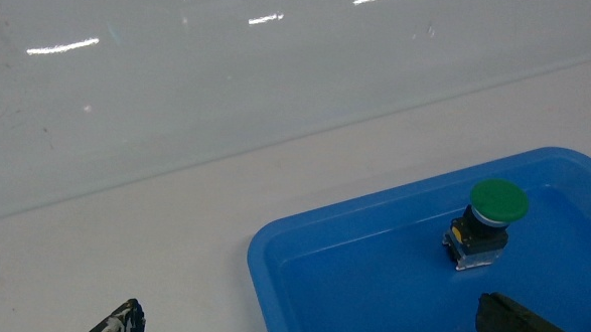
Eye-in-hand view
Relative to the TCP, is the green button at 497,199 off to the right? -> yes
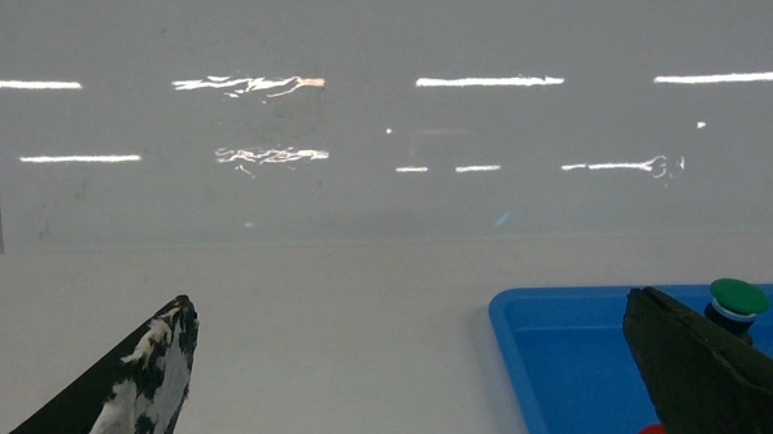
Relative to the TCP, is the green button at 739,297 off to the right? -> yes
